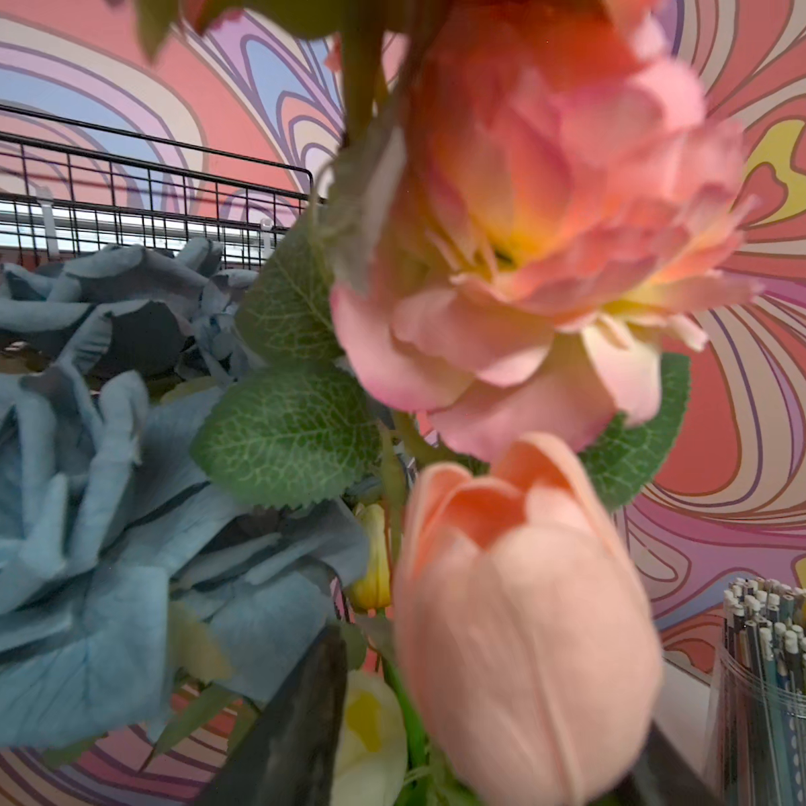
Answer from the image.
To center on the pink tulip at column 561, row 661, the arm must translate right.
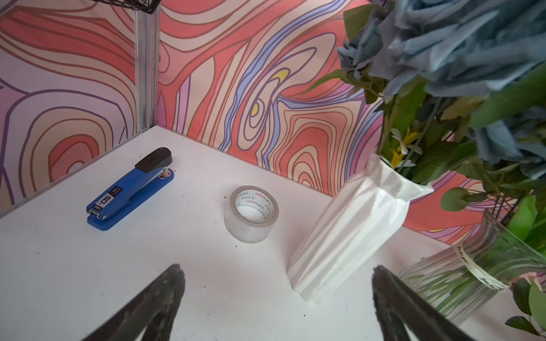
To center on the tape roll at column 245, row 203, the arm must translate left.
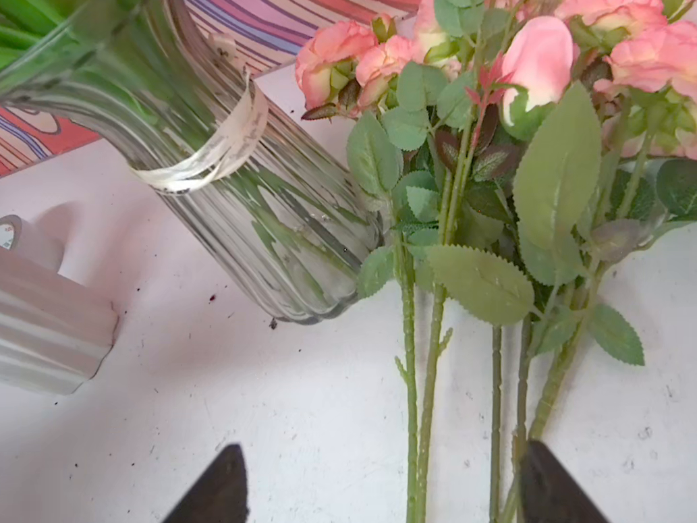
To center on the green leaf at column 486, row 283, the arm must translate right.
